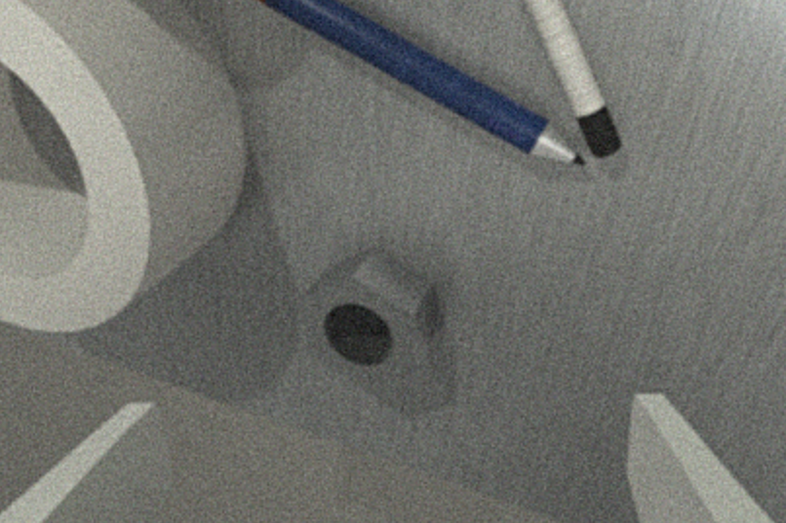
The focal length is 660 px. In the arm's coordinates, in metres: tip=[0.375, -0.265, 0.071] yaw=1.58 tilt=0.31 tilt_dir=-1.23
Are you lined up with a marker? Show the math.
Marker: at (400, 59)
Going straight down, the gripper lands at: (505, 212)
Offset right in the picture ≈ -0.028 m
Offset up in the picture ≈ 0.048 m
Picture right, in the arm's axes = (cos(yaw), sin(yaw)) = (cos(1.58), sin(1.58)) = (-0.009, 1.000)
Picture up, in the arm's axes = (-sin(yaw), cos(yaw)) = (-1.000, -0.009)
Move = offset right · picture right + offset up · picture up = -0.028 · (-0.009, 1.000) + 0.048 · (-1.000, -0.009) = (-0.048, -0.028) m
Target = tip + move = (0.375, -0.265) + (-0.048, -0.028) = (0.327, -0.293) m
Distance to move = √((-0.048)² + (-0.028)²) = 0.056 m
Lined up (within 0.02 m)? 0.056 ≥ 0.02, so no
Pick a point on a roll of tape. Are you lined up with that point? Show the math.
Roll of tape: at (116, 116)
Going straight down, the gripper lands at: (505, 212)
Offset right in the picture ≈ -0.092 m
Offset up in the picture ≈ 0.040 m
Picture right, in the arm's axes = (cos(yaw), sin(yaw)) = (cos(1.58), sin(1.58)) = (-0.009, 1.000)
Picture up, in the arm's axes = (-sin(yaw), cos(yaw)) = (-1.000, -0.009)
Move = offset right · picture right + offset up · picture up = -0.092 · (-0.009, 1.000) + 0.040 · (-1.000, -0.009) = (-0.039, -0.092) m
Target = tip + move = (0.375, -0.265) + (-0.039, -0.092) = (0.336, -0.357) m
Distance to move = √((-0.039)² + (-0.092)²) = 0.100 m
Lined up (within 0.02 m)? 0.100 ≥ 0.02, so no
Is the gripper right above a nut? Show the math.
Nut: at (357, 336)
Going straight down, the gripper lands at: (505, 212)
Offset right in the picture ≈ -0.049 m
Offset up in the picture ≈ -0.051 m
Picture right, in the arm's axes = (cos(yaw), sin(yaw)) = (cos(1.58), sin(1.58)) = (-0.009, 1.000)
Picture up, in the arm's axes = (-sin(yaw), cos(yaw)) = (-1.000, -0.009)
Move = offset right · picture right + offset up · picture up = -0.049 · (-0.009, 1.000) + (-0.051) · (-1.000, -0.009) = (0.051, -0.049) m
Target = tip + move = (0.375, -0.265) + (0.051, -0.049) = (0.426, -0.314) m
Distance to move = √(0.051² + (-0.049)²) = 0.071 m
Lined up (within 0.02 m)? 0.071 ≥ 0.02, so no
